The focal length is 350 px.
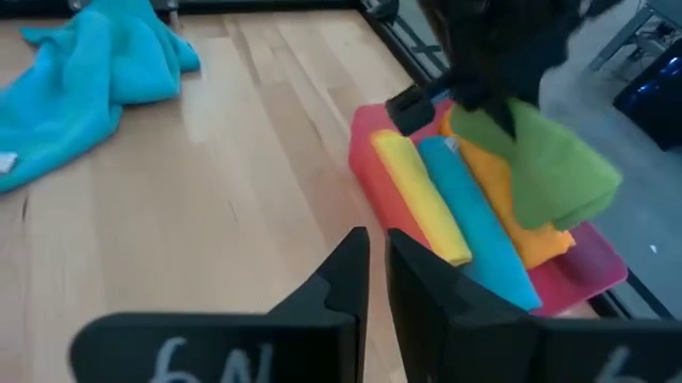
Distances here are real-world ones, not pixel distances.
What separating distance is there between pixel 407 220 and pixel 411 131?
8.9cm

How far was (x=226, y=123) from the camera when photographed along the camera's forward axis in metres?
0.401

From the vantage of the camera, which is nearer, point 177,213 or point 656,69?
point 177,213

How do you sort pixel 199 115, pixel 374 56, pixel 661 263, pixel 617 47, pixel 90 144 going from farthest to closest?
pixel 617 47, pixel 661 263, pixel 374 56, pixel 199 115, pixel 90 144

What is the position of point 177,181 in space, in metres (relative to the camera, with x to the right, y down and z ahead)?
(-0.162, -0.008, 0.343)

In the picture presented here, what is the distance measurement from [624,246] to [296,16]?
1.894 m

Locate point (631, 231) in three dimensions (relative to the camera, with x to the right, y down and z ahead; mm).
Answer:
(1466, 212, 1720)

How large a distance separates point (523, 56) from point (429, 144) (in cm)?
14.5

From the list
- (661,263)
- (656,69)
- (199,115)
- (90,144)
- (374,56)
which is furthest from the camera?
(656,69)

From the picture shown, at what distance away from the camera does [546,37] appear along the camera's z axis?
9.25 inches

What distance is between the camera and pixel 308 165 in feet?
1.295

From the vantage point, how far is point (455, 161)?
0.373 meters

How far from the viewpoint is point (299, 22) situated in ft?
1.833

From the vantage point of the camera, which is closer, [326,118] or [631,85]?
[326,118]

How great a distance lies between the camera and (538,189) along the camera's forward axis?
299 mm

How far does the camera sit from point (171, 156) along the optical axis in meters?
0.358

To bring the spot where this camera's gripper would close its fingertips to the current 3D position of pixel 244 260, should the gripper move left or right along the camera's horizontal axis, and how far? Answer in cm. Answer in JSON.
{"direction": "left", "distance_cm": 9.8}

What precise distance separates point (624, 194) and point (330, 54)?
2096 millimetres

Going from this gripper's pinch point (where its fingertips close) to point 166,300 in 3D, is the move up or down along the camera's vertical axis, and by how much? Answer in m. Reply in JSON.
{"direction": "down", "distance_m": 0.072}

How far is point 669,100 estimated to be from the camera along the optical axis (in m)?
2.125

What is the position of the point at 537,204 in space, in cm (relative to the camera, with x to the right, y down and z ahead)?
(17.5, 1.4, 30.4)

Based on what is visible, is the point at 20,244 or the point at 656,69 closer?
the point at 20,244

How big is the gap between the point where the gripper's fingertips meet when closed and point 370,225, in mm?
261

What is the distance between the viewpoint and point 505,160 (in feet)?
1.102

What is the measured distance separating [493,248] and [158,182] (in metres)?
0.330

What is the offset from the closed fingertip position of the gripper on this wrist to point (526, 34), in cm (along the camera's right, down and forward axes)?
(11.8, -12.5, 12.6)

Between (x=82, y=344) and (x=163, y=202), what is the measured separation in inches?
12.77
